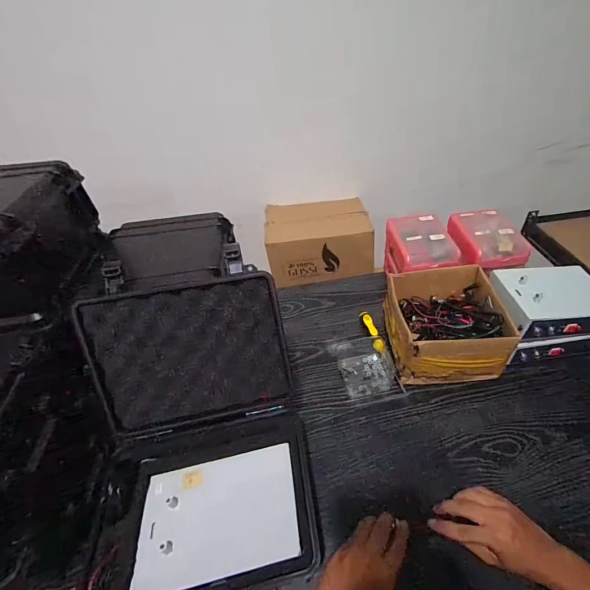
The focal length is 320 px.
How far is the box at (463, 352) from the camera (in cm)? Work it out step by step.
Edges: (386, 332), (518, 332)
True size ~ 27.6 cm
Size in the image = 518 - 386 = 132 px
Distance = focal length * true size / size in the image = 320 * 27.6 / 132 = 66.9 cm
